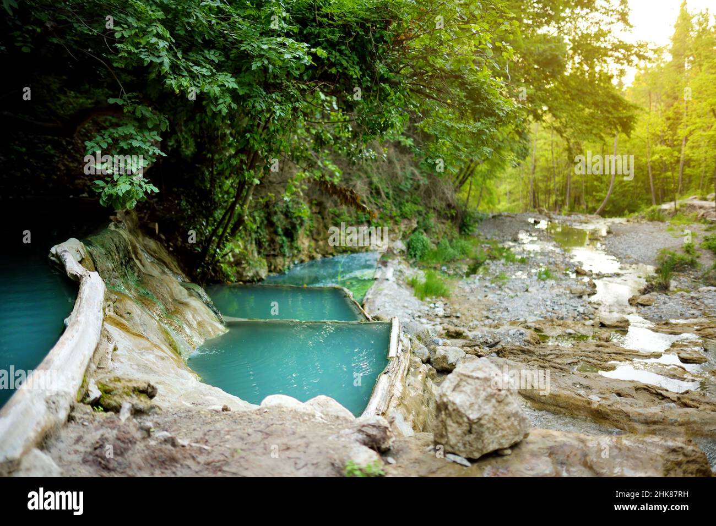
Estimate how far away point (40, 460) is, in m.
2.293
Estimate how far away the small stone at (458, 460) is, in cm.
291.8
